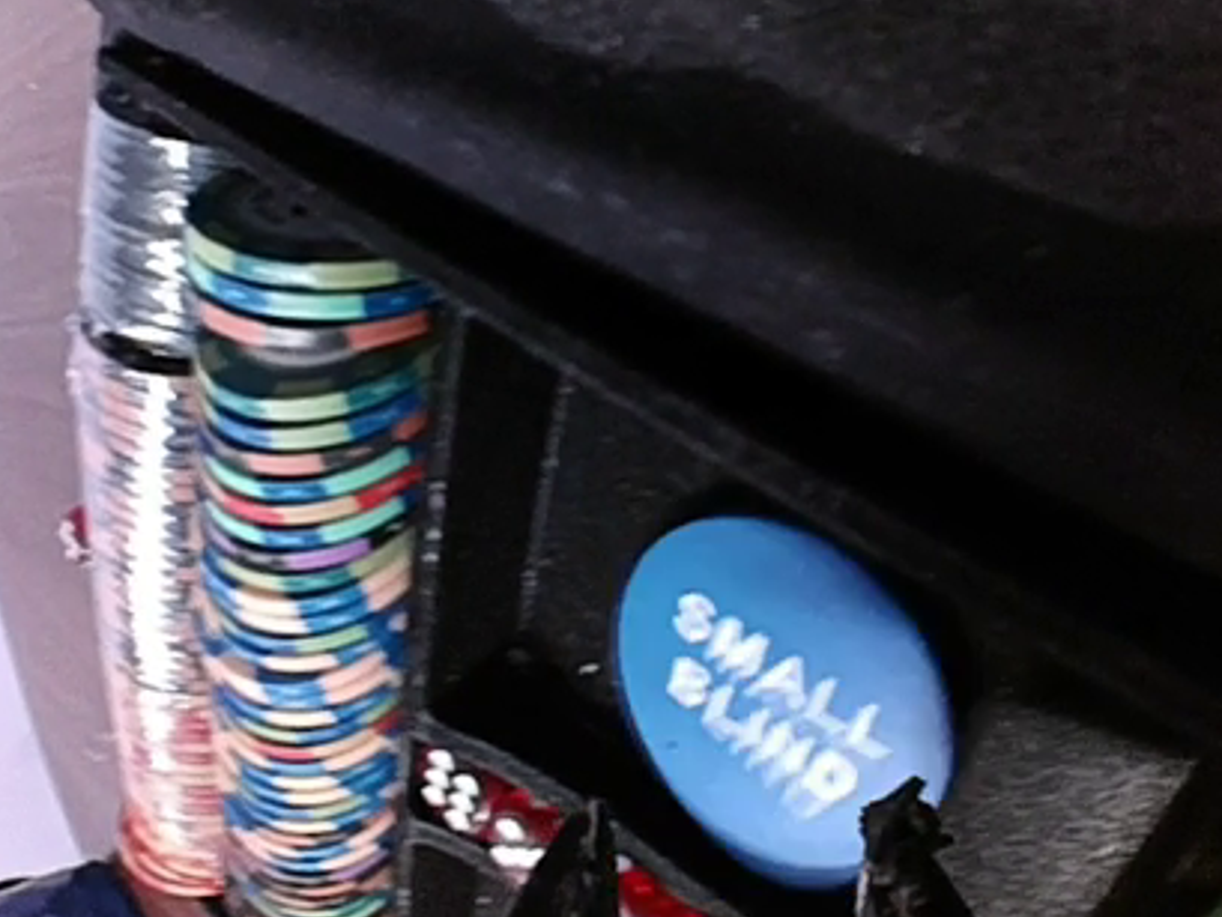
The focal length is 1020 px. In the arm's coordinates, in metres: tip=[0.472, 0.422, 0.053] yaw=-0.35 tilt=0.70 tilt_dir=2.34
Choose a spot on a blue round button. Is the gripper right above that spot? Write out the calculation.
Blue round button: at (784, 697)
Spot straight below the gripper: (849, 761)
Gap right in the picture ≈ -0.009 m
Gap up in the picture ≈ 0.006 m
Picture right, in the arm's axes = (cos(yaw), sin(yaw)) = (cos(-0.35), sin(-0.35)) = (0.939, -0.343)
Picture up, in the arm's axes = (-sin(yaw), cos(yaw)) = (0.343, 0.939)
Move = gap right · picture right + gap up · picture up = -0.009 · (0.939, -0.343) + 0.006 · (0.343, 0.939) = (-0.006, 0.009) m
Goal = tip + move = (0.472, 0.422) + (-0.006, 0.009) = (0.466, 0.431) m
Length of the move = √((-0.006)² + 0.009²) = 0.011 m
Lined up (within 0.02 m)? 0.011 < 0.02, so yes
